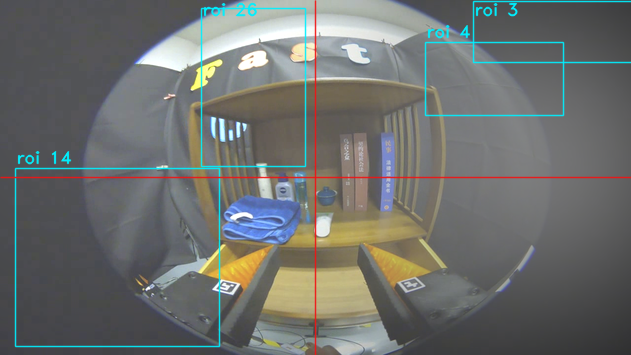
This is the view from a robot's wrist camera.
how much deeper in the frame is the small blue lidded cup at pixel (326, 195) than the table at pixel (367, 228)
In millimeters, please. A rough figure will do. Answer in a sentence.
From the viewpoint, the small blue lidded cup at pixel (326, 195) is farther than the table at pixel (367, 228) by approximately 151 mm.
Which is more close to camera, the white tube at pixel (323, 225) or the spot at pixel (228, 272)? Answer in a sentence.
In this photo, of the white tube at pixel (323, 225) and the spot at pixel (228, 272), the one closer to the camera is the spot at pixel (228, 272).
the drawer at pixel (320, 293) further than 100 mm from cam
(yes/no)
Yes.
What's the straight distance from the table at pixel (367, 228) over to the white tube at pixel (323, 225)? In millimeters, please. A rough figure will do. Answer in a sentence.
The white tube at pixel (323, 225) lies at a distance from the table at pixel (367, 228) of about 114 mm.
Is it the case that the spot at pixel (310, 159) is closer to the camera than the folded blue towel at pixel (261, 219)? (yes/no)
No.
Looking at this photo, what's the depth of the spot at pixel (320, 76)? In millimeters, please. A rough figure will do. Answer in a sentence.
The z-distance from the camera to the spot at pixel (320, 76) is 795 mm.
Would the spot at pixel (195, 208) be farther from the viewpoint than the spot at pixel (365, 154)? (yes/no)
Yes.
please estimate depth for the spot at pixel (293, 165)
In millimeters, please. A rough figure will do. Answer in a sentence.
In this image, the depth of the spot at pixel (293, 165) is roughly 624 mm.
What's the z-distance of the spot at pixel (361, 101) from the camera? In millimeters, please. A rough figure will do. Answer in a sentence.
The camera is separated from the spot at pixel (361, 101) by 361 mm.
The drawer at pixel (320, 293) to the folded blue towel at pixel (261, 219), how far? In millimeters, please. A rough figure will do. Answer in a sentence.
In the real scene, the drawer at pixel (320, 293) and the folded blue towel at pixel (261, 219) are separated by 248 mm, point to point.
